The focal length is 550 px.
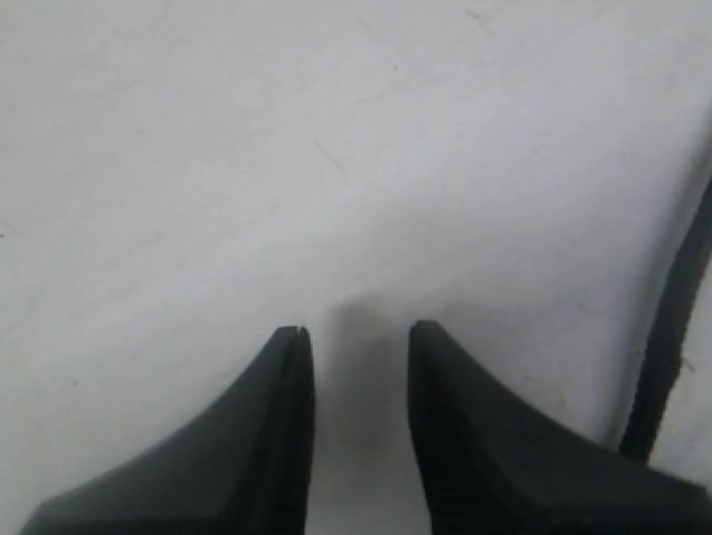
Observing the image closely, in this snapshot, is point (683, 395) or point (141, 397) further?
point (141, 397)

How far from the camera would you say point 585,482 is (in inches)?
2.34

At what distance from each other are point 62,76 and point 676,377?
0.623 ft

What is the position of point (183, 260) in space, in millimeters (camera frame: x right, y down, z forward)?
(-50, -2, 162)

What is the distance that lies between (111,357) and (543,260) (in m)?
0.127

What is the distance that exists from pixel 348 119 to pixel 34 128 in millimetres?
100

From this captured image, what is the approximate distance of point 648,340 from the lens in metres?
0.134

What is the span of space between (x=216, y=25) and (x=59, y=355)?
110mm

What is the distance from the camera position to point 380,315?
0.149m

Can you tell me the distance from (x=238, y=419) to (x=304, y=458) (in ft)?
0.115

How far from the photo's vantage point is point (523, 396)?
14.2cm

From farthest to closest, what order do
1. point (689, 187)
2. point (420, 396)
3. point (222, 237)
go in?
point (222, 237) > point (689, 187) > point (420, 396)

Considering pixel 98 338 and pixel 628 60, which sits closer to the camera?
pixel 628 60

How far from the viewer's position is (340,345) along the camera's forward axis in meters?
0.152

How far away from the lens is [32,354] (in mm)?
173

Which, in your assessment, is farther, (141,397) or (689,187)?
(141,397)

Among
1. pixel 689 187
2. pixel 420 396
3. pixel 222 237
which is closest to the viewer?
pixel 420 396

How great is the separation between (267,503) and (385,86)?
0.111 meters

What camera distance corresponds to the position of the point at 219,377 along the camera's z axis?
0.524ft

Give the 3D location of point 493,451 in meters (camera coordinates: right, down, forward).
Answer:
(0.017, 0.022, 0.068)

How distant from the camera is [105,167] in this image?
0.546ft

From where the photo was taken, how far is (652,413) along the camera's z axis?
0.431 ft

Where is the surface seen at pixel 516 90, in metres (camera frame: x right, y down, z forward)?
(0.041, -0.045, 0.140)
